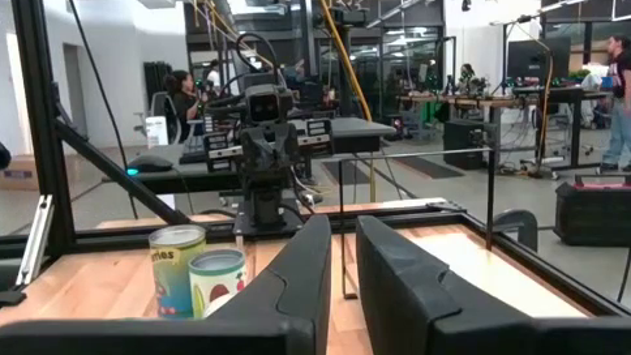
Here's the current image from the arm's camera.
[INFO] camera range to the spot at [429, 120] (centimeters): 490.4
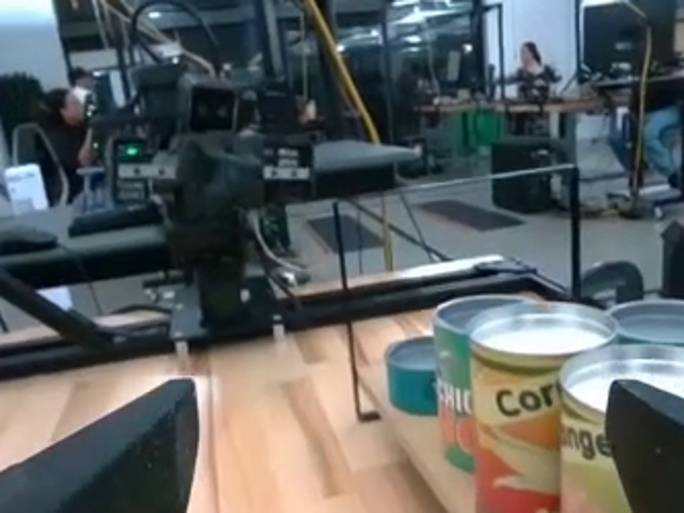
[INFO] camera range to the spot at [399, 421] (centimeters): 43.4
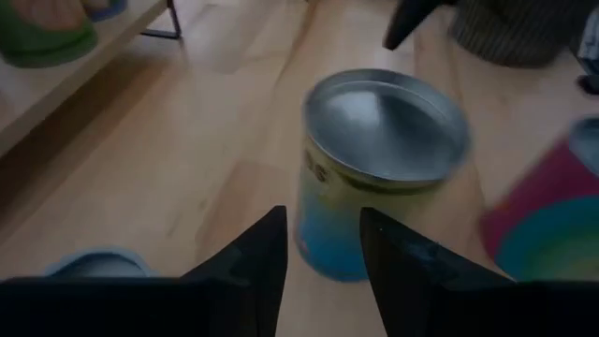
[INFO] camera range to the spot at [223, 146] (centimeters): 23.6
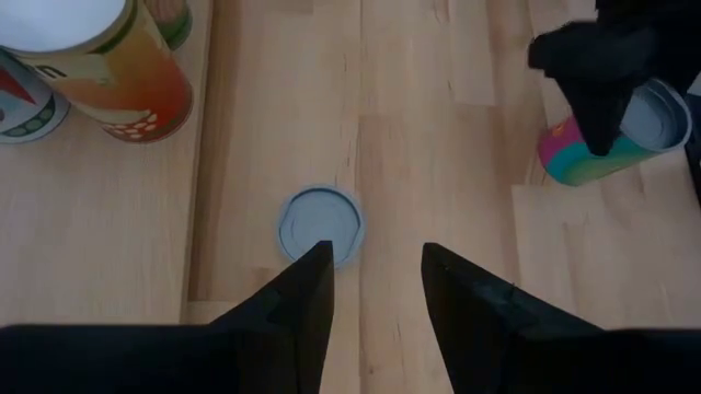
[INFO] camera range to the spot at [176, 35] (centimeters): 25.5
